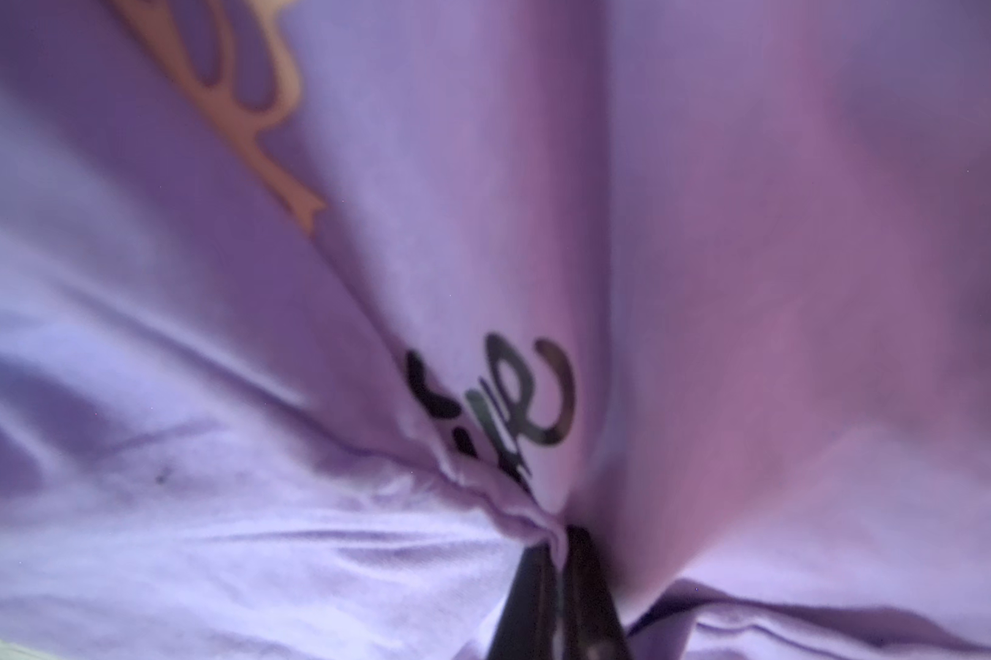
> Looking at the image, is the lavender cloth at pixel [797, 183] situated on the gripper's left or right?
right
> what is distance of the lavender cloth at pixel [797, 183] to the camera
roughly 63 millimetres
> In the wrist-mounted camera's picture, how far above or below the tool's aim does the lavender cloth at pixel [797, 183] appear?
up by 77 millimetres
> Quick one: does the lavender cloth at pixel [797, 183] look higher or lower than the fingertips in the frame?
higher
